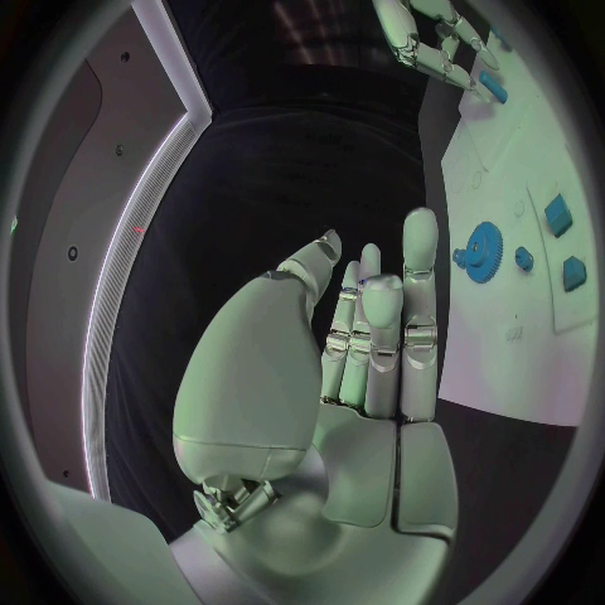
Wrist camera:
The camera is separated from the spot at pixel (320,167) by 776mm.
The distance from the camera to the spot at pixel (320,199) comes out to 742mm.
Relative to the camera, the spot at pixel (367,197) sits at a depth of 707mm.
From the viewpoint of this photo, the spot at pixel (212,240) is 806mm away.
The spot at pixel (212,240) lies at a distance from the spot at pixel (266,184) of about 368mm.
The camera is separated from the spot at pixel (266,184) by 810mm.
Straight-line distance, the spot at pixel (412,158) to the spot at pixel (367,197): 395mm.
